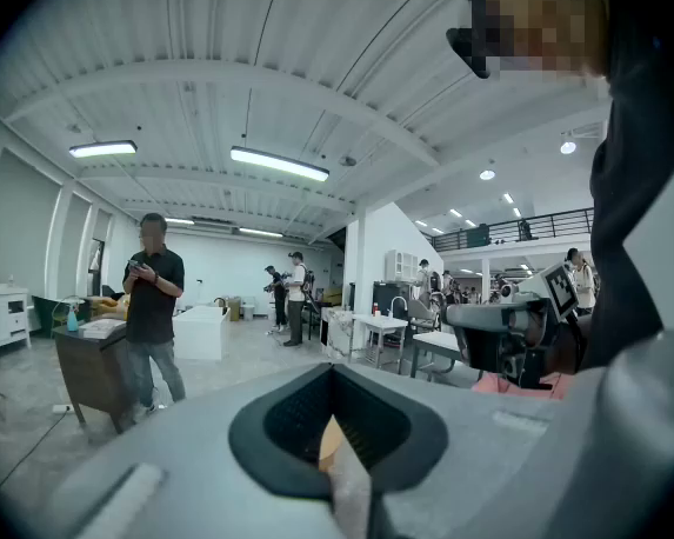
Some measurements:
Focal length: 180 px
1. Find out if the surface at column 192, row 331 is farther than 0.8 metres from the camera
yes
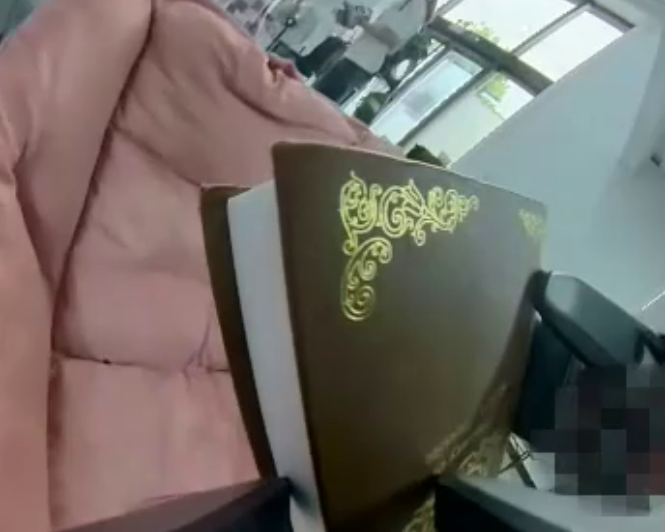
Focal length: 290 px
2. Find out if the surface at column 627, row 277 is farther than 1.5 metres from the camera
yes
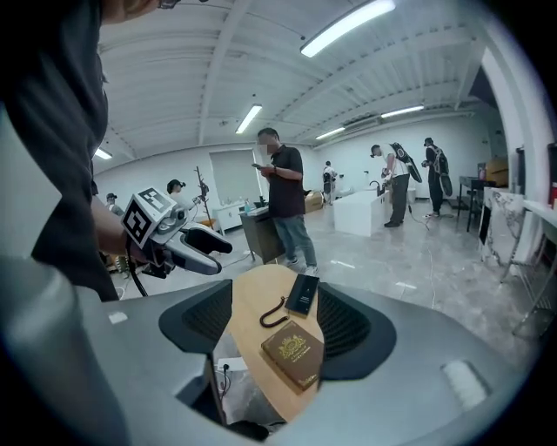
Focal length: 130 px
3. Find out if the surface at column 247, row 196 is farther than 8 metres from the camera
no
